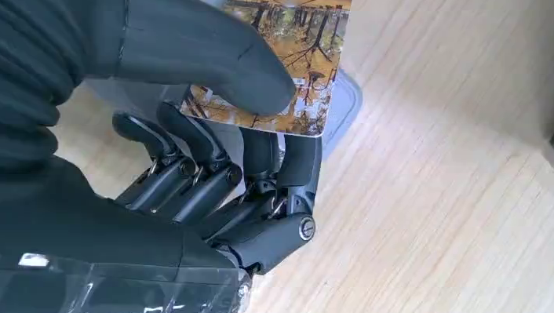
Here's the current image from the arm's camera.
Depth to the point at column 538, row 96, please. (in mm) 252mm.
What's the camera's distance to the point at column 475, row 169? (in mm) 249mm.
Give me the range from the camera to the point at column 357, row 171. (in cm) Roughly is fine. 22cm.
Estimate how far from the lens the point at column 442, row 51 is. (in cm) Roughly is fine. 22cm.
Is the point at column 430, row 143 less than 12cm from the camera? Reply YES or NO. NO.
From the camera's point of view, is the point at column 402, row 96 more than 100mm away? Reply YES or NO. YES.
